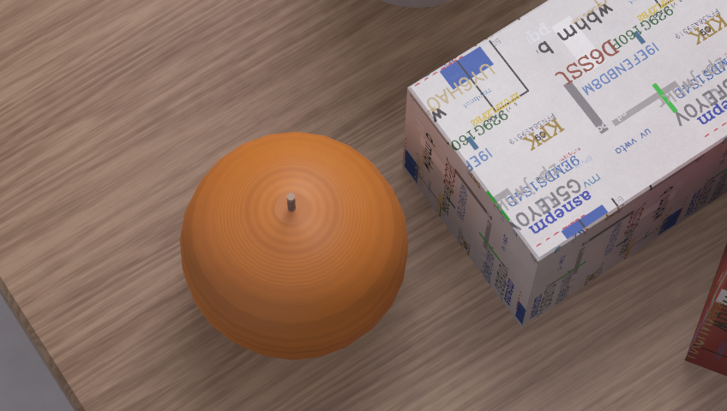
Input: what depth is the spot at (477, 116) at
No need to be exact.
Output: 66 centimetres
Input: Estimate how far from the lens the spot at (140, 116) is. No need to be exact.
Output: 73 centimetres
Input: Less than 130 centimetres between the lens and the spot at (651, 206)? Write 1 for yes and 0 for no.
Output: 1
Input: how far between the spot at (449, 193) and the spot at (477, 116)
No need to be exact.
Output: 4 centimetres
Input: So how far away from us is the spot at (88, 304) in this picture? No need to be exact.
Output: 70 centimetres
Input: What depth does the camera see the spot at (321, 218) at? No need to be exact.
Output: 64 centimetres
